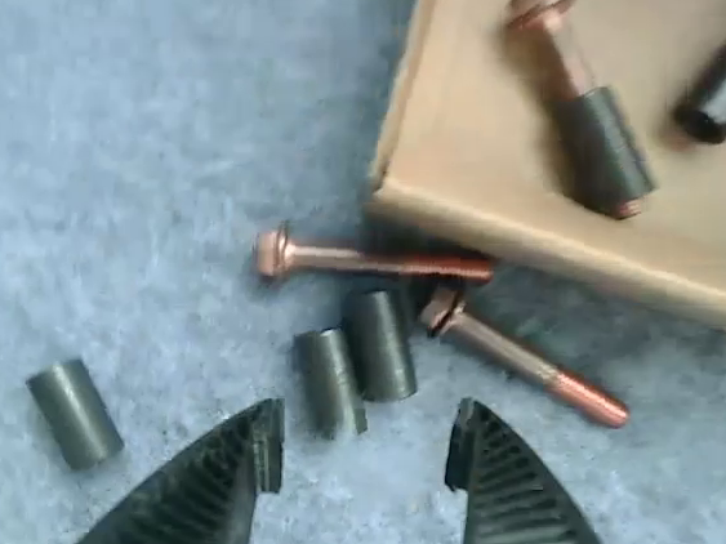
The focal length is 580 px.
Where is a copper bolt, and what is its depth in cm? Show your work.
Location: (446, 317)
Endpoints: (428, 304), (627, 409)
Span in the image = √((627 − 428)² + (409 − 304)²) = 225 px
Real span ≈ 7.1 cm
Depth = focal length × real span ÷ span in the image = 580 × 7.1 ÷ 225 = 18.3 cm
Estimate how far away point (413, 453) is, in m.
0.191
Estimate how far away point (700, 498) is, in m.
0.188
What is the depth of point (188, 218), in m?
0.193
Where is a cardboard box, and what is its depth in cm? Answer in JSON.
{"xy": [491, 208], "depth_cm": 14.1}
